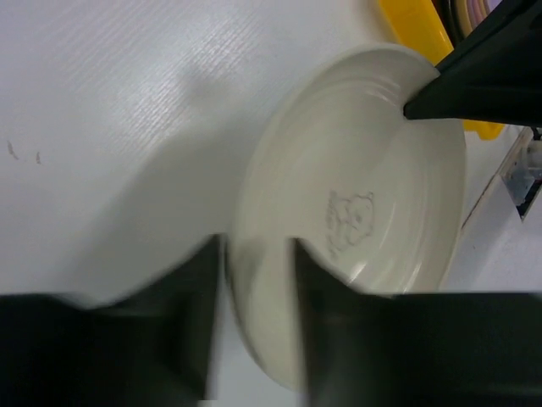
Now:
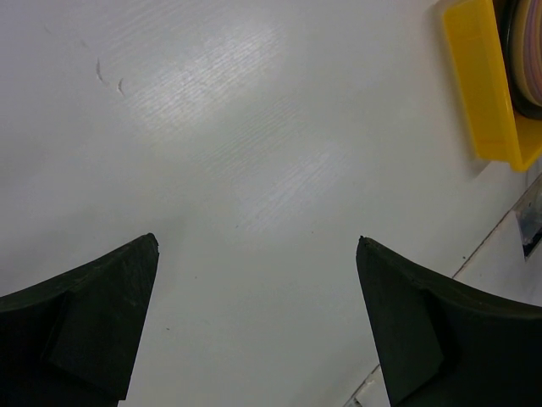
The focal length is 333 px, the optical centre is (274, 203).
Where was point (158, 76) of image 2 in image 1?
[76, 140]
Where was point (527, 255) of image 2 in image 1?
[522, 215]
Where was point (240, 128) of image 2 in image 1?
[175, 168]
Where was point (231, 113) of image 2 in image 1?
[163, 156]
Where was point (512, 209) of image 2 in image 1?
[497, 174]
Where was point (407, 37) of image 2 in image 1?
[340, 29]
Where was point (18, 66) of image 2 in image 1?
out of view
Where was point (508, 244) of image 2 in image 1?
[499, 209]
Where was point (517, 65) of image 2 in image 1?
[466, 31]
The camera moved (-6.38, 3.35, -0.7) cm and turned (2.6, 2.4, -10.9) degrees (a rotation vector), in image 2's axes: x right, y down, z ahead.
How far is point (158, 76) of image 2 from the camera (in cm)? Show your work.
In image 1: (76, 140)
Lens distortion: small
With the camera's turn undone = (76, 140) rotated by (-2.6, -2.4, 10.9) degrees = (73, 116)
Disparity in x = 73 - 158 = -85 px
Pixels from centre = 73 - 274 = -201 px
Depth = (focal length * move right - pixels from centre * move ahead) / disparity = (333 * (-6.38) - (-201) * (-0.7)) / (-85) = (-2124.54 - 140.7) / (-85) = -2265.24 / (-85) = 26.6 cm
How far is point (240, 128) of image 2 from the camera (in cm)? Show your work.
In image 1: (175, 168)
Lens distortion: small
With the camera's turn undone = (175, 168) rotated by (-2.6, -2.4, 10.9) degrees = (167, 163)
Disparity in x = 167 - 240 = -73 px
Pixels from centre = 167 - 274 = -107 px
Depth = (focal length * move right - pixels from centre * move ahead) / disparity = (333 * (-6.38) - (-107) * (-0.7)) / (-73) = (-2124.54 - 74.9) / (-73) = -2199.44 / (-73) = 30.1 cm
